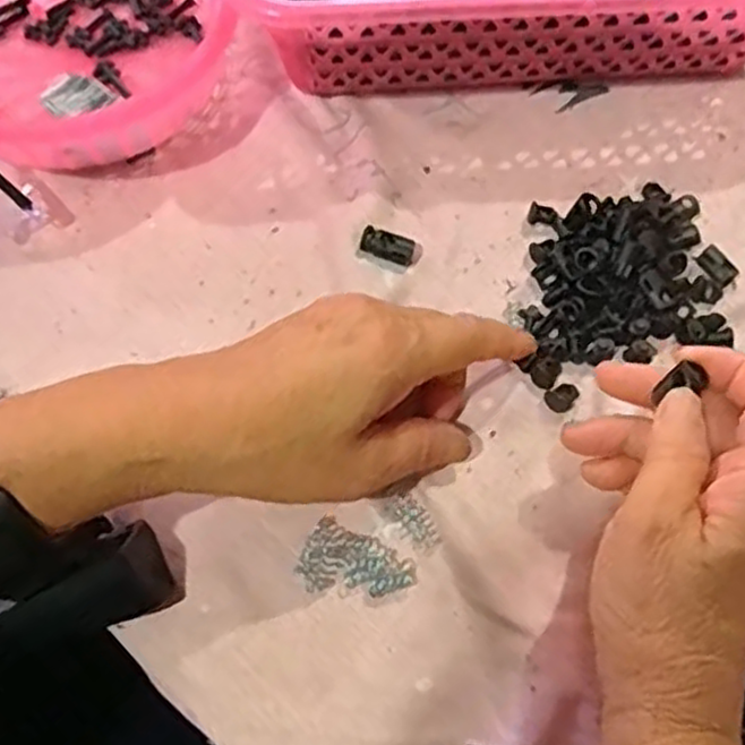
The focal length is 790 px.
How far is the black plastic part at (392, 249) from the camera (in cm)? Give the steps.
Edge pixels: (360, 237), (419, 258)
Actual size ≈ 3.0 cm
Apparent size = √((419 - 360)² + (258 - 237)²) = 63 px
Depth = focal length × actual size / apparent size = 790 × 3.0 / 63 = 37.6 cm
